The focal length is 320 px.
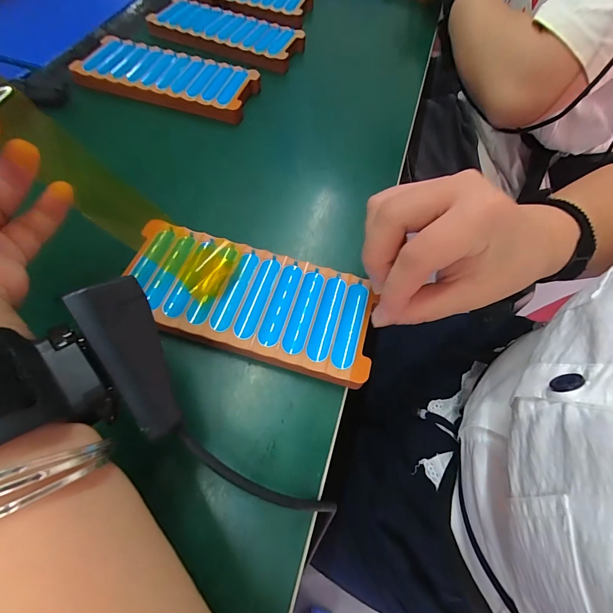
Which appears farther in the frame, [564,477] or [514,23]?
[514,23]

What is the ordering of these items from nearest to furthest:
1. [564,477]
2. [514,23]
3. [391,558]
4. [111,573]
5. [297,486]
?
1. [111,573]
2. [564,477]
3. [297,486]
4. [391,558]
5. [514,23]

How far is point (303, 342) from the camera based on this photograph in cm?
20.0

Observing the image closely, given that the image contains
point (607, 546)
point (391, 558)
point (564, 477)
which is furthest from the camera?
point (391, 558)

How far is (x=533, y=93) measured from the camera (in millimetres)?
320

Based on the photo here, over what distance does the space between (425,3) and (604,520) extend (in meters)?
0.687

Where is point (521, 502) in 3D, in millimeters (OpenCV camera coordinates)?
(109, 100, 162)

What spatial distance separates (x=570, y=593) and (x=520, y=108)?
40.0cm

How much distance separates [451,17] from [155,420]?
570 mm

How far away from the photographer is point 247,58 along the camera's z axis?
36.3cm

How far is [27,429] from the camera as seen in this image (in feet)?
0.309

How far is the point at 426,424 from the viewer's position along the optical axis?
0.328 metres

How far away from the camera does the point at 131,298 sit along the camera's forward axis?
0.142 meters

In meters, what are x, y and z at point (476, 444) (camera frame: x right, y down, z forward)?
(0.130, 0.106, 0.245)

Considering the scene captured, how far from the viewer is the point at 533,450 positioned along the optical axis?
0.539ft

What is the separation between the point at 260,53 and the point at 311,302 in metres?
0.316

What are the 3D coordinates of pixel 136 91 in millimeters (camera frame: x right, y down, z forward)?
(-165, -209, 311)

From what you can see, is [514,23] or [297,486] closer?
[297,486]

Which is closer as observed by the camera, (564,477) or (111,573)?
(111,573)

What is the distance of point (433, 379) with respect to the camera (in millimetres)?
343

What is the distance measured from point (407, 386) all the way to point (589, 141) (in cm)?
45.9

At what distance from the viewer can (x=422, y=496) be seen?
29.7cm

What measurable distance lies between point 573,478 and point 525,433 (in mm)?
33
